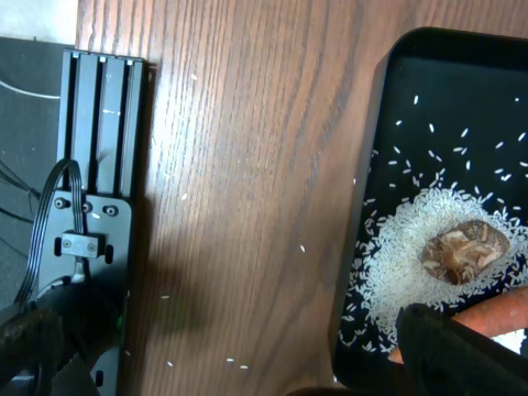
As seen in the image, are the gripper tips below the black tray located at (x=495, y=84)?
Yes.
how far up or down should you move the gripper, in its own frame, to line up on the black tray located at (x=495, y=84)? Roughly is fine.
Move the gripper 3 centimeters up.
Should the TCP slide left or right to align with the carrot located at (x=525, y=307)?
Going by the photo, right.
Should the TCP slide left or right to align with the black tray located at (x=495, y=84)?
Going by the photo, right.
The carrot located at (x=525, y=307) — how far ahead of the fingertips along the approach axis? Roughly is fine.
Around 14 centimeters forward.
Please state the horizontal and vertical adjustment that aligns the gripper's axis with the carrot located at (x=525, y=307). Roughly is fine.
You'd move 23 centimeters right and 13 centimeters down.
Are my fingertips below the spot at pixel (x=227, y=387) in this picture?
No.
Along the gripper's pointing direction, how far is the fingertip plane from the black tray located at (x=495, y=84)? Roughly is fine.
21 centimeters forward.
